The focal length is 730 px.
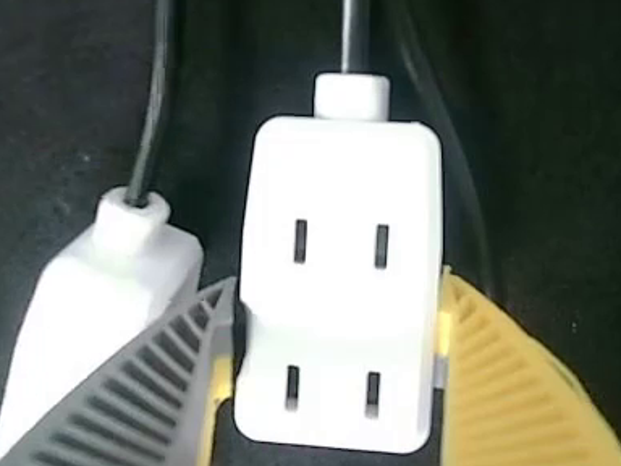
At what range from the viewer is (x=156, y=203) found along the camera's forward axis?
115mm

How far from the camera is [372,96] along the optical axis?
107 millimetres

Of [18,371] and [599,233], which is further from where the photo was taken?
[599,233]

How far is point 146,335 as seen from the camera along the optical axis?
0.342 ft

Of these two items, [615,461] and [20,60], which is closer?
[615,461]

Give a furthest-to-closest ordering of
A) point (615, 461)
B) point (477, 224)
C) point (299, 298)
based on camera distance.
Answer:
point (477, 224)
point (299, 298)
point (615, 461)

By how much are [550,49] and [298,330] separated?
6.0 cm

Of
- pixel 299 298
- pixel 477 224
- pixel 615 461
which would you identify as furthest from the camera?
pixel 477 224

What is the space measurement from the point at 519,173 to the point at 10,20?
89mm

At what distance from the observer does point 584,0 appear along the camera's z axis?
11.4cm

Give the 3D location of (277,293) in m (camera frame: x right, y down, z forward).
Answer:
(-0.005, 0.009, 0.106)

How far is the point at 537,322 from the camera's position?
5.37 inches

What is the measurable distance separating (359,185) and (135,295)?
0.121 ft

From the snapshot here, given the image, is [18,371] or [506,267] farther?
[506,267]

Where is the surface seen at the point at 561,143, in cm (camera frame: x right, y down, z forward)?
(4.2, -1.5, 12.3)

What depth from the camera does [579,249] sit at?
13.0cm

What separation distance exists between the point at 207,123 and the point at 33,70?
3.0cm

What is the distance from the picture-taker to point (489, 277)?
13.2 cm

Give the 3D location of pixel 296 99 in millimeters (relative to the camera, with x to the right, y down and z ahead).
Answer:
(-2, -22, 122)

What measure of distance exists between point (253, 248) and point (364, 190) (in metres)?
0.018

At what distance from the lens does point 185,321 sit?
0.352ft

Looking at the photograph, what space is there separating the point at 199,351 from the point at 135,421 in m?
0.015

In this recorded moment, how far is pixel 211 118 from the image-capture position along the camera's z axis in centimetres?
12.4
